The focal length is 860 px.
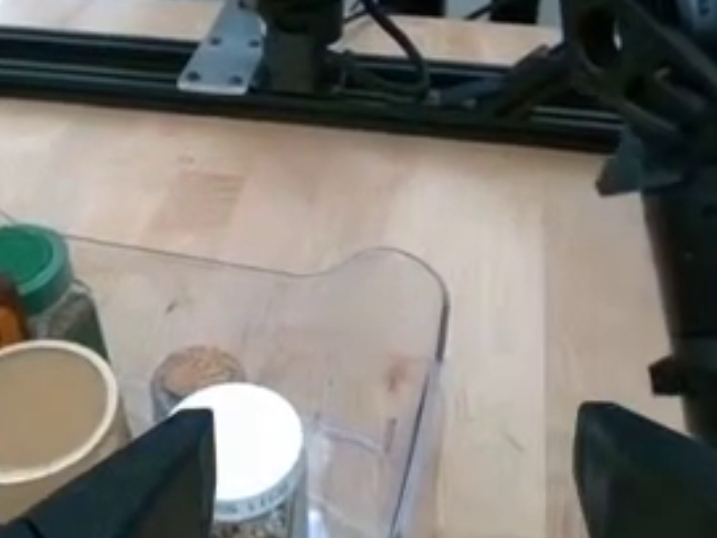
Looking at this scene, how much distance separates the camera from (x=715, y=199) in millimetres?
225

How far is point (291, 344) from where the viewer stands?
442 mm

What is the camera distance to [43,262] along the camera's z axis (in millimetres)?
319

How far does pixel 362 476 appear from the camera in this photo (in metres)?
0.383

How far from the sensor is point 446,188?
54.6cm

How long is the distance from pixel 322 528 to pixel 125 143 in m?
0.321

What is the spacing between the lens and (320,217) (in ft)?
1.705

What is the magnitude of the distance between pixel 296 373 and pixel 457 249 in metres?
0.133

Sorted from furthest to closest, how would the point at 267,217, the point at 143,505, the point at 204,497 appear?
the point at 267,217 → the point at 204,497 → the point at 143,505

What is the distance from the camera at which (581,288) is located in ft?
1.578

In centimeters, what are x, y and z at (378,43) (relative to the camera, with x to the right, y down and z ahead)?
(1.4, -17.2, 65.8)

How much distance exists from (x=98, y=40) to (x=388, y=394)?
0.387 metres

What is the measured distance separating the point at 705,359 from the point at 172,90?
0.446 metres

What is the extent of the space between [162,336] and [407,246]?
0.152 metres

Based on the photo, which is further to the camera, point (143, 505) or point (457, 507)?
point (457, 507)

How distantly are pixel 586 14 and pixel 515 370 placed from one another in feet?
0.718

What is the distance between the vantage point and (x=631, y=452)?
0.091 meters

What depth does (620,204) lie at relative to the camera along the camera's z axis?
53.6 centimetres

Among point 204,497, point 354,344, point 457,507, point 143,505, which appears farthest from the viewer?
point 354,344

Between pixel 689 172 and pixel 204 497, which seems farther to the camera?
pixel 689 172

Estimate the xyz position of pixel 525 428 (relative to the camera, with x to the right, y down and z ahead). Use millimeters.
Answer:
(78, 75, 407)

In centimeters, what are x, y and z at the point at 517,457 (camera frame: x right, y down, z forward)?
(7.2, 8.7, 39.5)

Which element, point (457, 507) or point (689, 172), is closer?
point (689, 172)
